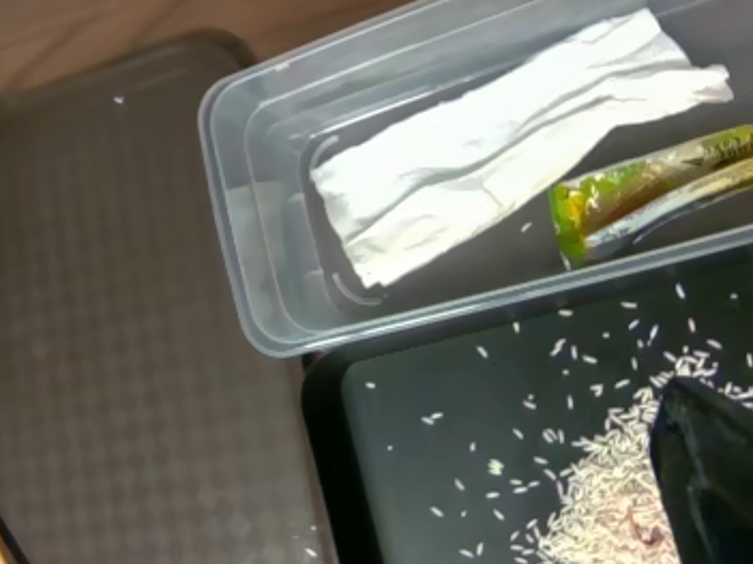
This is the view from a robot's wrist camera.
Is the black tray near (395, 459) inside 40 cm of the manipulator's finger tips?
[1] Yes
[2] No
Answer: [1]
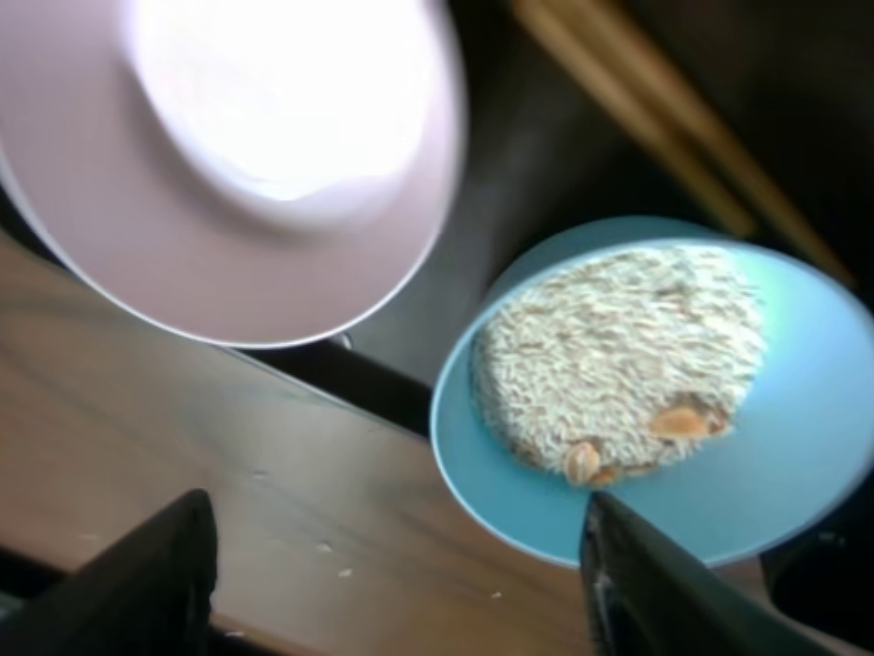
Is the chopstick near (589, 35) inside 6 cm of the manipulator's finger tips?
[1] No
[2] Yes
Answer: [1]
